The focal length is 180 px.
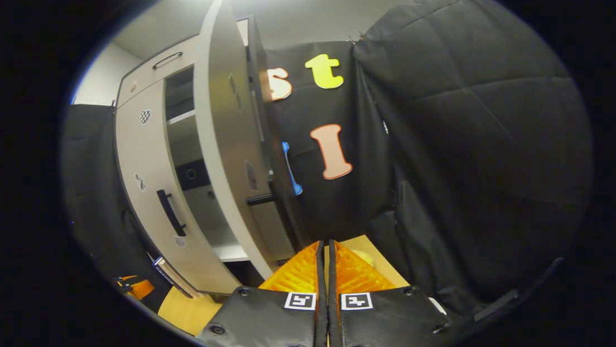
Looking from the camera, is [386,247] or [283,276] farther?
[386,247]

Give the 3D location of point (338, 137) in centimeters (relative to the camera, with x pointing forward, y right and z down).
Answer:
(93.6, 16.1, -22.0)

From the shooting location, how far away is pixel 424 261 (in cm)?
78.2

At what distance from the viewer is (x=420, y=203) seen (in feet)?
2.660

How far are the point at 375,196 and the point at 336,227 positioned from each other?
1.014 feet

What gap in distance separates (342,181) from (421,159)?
0.443 m

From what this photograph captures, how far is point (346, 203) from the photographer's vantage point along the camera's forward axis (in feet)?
3.282

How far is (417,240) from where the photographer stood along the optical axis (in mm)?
798

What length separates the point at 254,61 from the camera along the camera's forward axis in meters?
0.311

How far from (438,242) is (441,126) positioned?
0.657m

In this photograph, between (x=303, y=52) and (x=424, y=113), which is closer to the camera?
(x=424, y=113)

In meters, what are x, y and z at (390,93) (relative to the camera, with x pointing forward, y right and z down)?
(0.737, 0.395, -0.445)

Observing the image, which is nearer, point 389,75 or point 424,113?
point 424,113

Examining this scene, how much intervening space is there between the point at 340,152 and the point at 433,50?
72.9 cm

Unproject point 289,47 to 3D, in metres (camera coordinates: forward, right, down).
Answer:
(0.858, -0.141, -0.878)

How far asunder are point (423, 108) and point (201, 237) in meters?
0.897

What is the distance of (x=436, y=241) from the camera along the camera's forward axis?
69.8 centimetres

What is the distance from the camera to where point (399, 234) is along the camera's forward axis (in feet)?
3.080

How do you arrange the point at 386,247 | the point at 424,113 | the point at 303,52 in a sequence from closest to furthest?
the point at 424,113
the point at 303,52
the point at 386,247

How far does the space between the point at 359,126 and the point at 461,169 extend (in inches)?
24.23

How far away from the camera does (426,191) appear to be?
0.719 meters

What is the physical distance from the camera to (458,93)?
36.9cm

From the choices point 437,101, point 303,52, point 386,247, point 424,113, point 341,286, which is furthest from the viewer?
point 386,247
